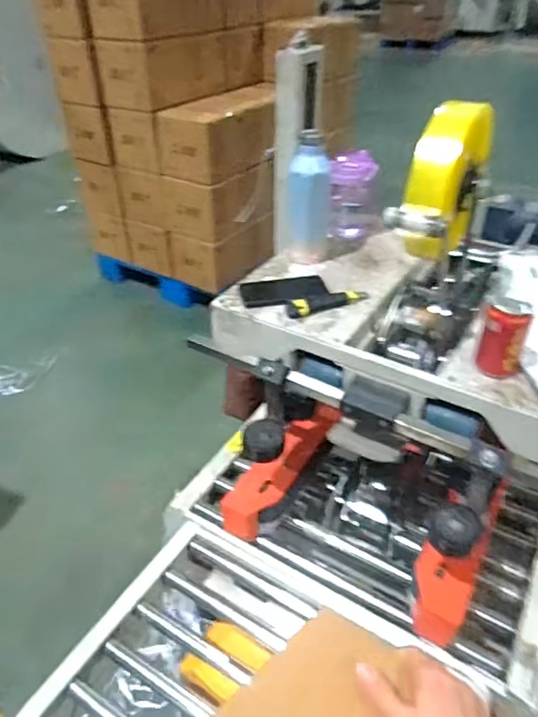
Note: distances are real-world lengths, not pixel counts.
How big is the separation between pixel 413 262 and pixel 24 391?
1741 mm

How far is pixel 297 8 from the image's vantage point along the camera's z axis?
95.97 inches

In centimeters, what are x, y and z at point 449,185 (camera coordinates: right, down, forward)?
(23.7, -22.7, 71.3)

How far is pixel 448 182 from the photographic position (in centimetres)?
70.8

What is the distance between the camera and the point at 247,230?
2340mm

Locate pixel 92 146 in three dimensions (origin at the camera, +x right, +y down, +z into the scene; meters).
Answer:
(-0.791, -0.951, 2.437)

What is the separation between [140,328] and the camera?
259.6 centimetres

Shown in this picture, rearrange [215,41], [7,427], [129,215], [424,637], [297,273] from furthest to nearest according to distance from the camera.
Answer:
[129,215], [215,41], [7,427], [297,273], [424,637]

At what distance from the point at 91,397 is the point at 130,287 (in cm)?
61.8

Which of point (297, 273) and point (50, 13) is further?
point (50, 13)

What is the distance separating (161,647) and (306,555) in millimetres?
587

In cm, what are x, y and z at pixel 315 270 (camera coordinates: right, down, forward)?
(9.2, -17.4, 108.1)

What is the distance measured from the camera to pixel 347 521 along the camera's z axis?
1.124m

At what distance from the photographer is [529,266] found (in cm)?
108.4

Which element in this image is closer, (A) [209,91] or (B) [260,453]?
(B) [260,453]

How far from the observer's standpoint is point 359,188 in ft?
4.063

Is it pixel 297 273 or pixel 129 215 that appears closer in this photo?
pixel 297 273

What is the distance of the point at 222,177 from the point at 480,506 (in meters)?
1.748

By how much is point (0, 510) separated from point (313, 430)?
131.1 centimetres

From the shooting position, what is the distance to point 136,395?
244.4cm

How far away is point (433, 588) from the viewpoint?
0.888 metres

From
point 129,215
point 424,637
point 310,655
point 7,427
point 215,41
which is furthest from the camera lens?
point 129,215

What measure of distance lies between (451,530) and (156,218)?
2059 millimetres
